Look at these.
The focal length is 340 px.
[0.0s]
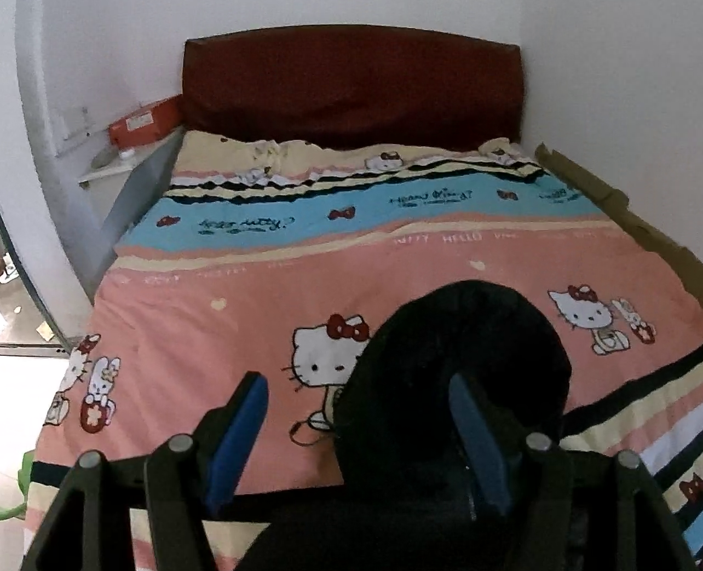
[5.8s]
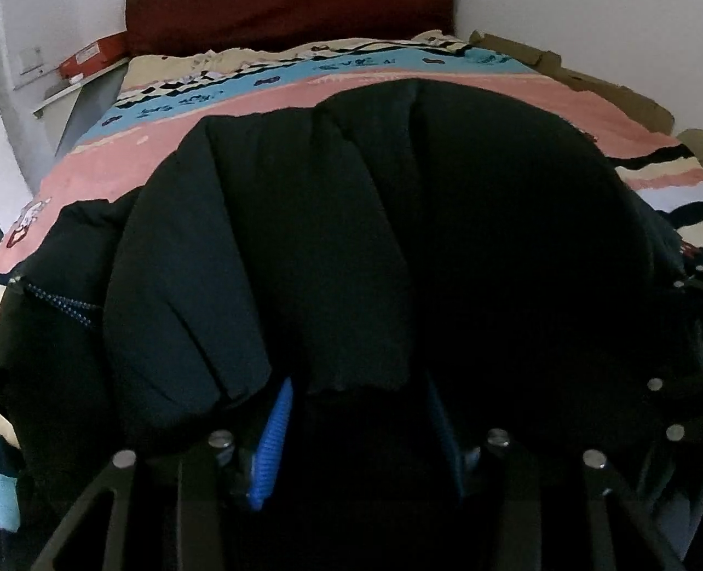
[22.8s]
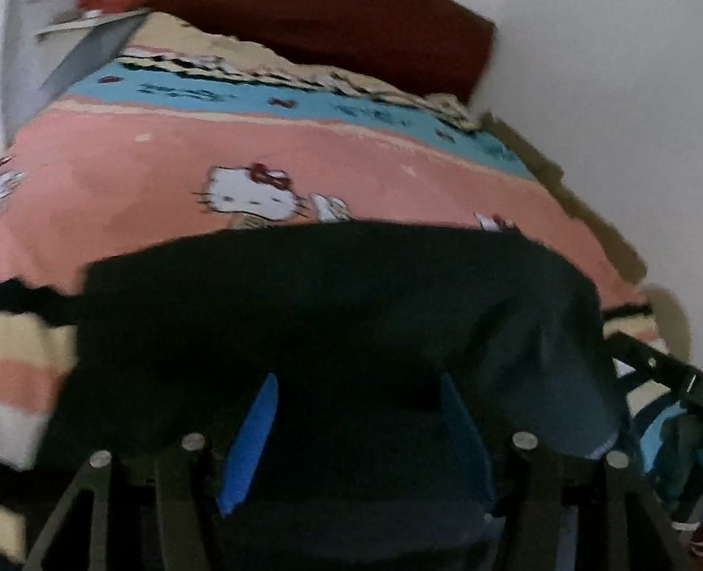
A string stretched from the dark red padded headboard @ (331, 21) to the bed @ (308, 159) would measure 91.3 cm.
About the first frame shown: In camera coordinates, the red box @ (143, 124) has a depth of 94.6 cm.
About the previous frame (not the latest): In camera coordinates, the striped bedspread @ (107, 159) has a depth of 49.2 cm.
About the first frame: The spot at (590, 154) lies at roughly 96.1 cm from the camera.
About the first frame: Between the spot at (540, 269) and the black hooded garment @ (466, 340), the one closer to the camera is the black hooded garment @ (466, 340).
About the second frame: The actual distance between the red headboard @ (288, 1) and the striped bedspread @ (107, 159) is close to 107.4 cm.
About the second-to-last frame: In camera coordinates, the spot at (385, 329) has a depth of 11.6 cm.
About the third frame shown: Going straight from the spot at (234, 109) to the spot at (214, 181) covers 35.5 cm.
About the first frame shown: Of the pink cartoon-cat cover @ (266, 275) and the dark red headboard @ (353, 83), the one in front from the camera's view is the pink cartoon-cat cover.
